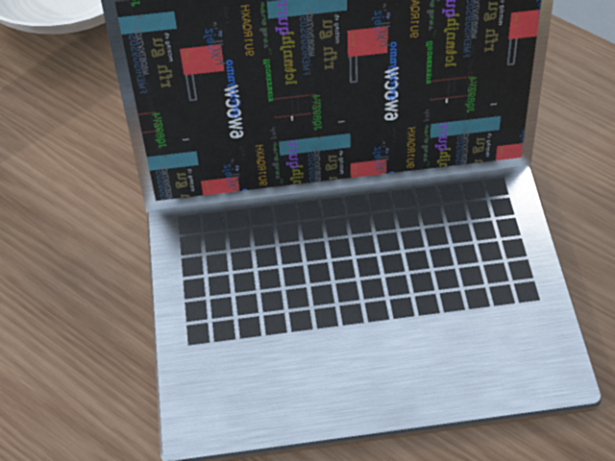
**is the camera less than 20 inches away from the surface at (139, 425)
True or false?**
false

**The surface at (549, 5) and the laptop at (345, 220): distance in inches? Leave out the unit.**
8.7

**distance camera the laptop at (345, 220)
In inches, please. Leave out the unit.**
29.1

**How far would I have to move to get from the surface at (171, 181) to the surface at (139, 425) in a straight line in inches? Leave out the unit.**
7.4

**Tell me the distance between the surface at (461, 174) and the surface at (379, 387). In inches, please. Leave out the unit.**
7.8

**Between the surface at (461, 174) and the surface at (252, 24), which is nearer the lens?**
surface at (252, 24)

